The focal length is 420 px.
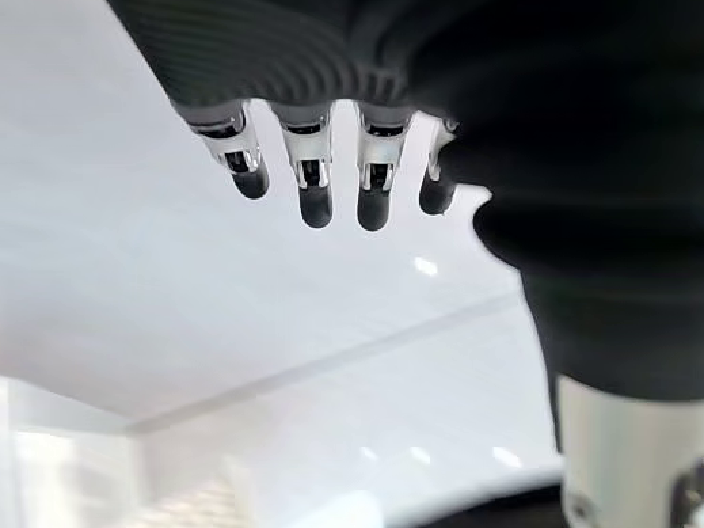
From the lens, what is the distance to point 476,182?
0.251ft

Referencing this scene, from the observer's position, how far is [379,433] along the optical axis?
34.25 inches

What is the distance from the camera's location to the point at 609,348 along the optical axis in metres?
0.145

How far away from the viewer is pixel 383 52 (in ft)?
0.236

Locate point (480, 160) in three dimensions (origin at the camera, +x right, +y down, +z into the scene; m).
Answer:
(0.022, -0.017, 0.072)

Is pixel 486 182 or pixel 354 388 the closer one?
pixel 486 182

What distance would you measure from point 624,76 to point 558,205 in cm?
2.2

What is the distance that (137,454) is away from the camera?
0.714 meters

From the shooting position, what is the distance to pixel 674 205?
0.229 ft

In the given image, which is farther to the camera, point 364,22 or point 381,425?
point 381,425

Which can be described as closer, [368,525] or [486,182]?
[486,182]

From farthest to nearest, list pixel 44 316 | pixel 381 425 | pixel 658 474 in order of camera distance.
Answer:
pixel 381 425 → pixel 44 316 → pixel 658 474

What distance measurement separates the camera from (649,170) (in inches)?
2.64

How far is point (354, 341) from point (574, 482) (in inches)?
28.84

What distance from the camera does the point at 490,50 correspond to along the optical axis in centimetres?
6.4

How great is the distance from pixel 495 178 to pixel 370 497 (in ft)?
2.913

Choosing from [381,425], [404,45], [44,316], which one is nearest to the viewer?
[404,45]

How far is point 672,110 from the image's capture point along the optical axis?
0.062 meters

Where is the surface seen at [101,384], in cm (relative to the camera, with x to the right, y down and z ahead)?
(-43.5, 21.0, 73.2)

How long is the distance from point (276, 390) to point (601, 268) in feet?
2.671

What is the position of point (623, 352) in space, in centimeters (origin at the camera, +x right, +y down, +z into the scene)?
(9.1, 3.0, 14.3)

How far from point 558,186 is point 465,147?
16mm
